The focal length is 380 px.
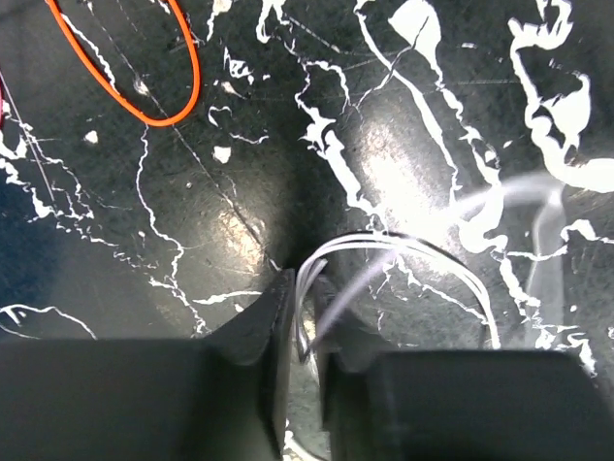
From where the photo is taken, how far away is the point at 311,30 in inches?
4.98

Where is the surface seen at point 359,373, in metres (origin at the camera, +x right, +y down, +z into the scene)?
(0.007, 0.019, 0.051)

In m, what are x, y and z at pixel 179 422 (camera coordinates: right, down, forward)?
(-0.014, 0.021, 0.041)

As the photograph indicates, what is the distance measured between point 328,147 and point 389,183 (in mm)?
26

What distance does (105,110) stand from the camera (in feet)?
0.448

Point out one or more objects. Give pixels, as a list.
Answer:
- white cable [385, 240]

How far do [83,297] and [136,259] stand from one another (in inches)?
1.20

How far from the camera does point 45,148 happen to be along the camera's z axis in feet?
0.463

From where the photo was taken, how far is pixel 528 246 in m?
0.145

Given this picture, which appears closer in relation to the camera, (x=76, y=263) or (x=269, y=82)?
(x=269, y=82)

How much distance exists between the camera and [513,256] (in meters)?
0.146

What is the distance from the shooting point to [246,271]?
152 millimetres

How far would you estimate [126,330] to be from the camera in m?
0.162

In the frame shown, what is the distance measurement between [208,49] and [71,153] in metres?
0.065

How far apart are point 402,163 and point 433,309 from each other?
0.061 metres

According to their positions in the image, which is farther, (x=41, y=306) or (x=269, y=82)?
(x=41, y=306)

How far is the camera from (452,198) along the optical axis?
0.141 metres
